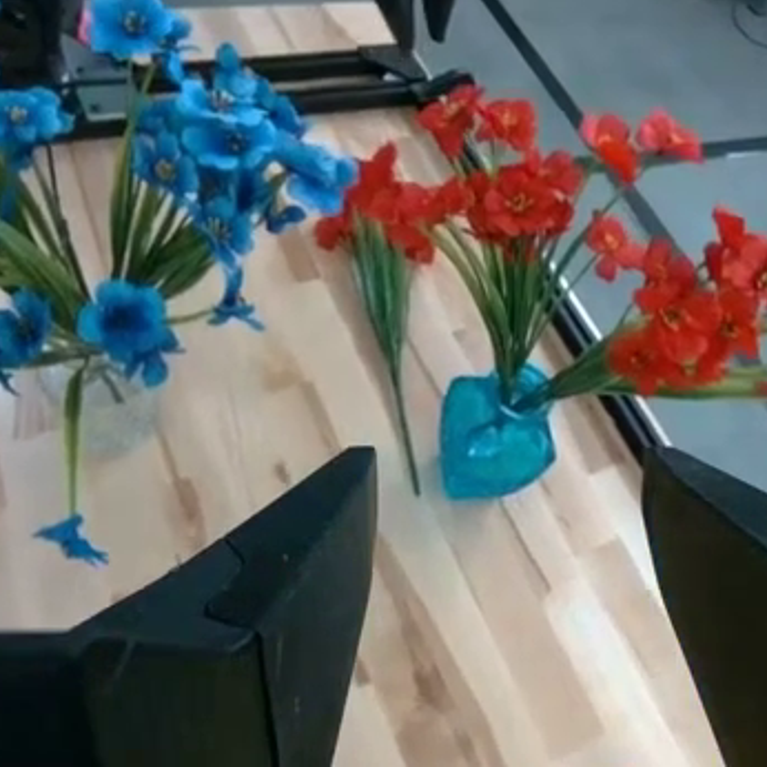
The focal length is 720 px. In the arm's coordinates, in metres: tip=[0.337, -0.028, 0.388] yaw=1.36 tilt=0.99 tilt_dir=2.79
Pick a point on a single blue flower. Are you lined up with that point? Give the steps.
Single blue flower: at (69, 539)
Where the gripper would land, going straight down: below the picture
Gap right in the picture ≈ -0.128 m
Gap up in the picture ≈ 0.062 m
Picture right, in the arm's axes = (cos(yaw), sin(yaw)) = (cos(1.36), sin(1.36)) = (0.209, 0.978)
Picture up, in the arm's axes = (-sin(yaw), cos(yaw)) = (-0.978, 0.209)
Move = gap right × picture right + gap up × picture up = -0.128 × (0.209, 0.978) + 0.062 × (-0.978, 0.209) = (-0.087, -0.112) m
Goal = tip + move = (0.337, -0.028) + (-0.087, -0.112) = (0.250, -0.140) m
Length of the move = √((-0.087)² + (-0.112)²) = 0.142 m
Lined up (within 0.02 m)? 0.142 ≥ 0.02, so no
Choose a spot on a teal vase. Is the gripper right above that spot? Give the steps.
Teal vase: at (493, 440)
Where the gripper would land, going straight down: below the picture
Gap right in the picture ≈ 0.080 m
Gap up in the picture ≈ 0.187 m
Picture right, in the arm's axes = (cos(yaw), sin(yaw)) = (cos(1.36), sin(1.36)) = (0.209, 0.978)
Picture up, in the arm's axes = (-sin(yaw), cos(yaw)) = (-0.978, 0.209)
Move = gap right × picture right + gap up × picture up = 0.080 × (0.209, 0.978) + 0.187 × (-0.978, 0.209) = (-0.166, 0.117) m
Goal = tip + move = (0.337, -0.028) + (-0.166, 0.117) = (0.171, 0.089) m
Length of the move = √((-0.166)² + 0.117²) = 0.203 m
Lined up (within 0.02 m)? 0.203 ≥ 0.02, so no
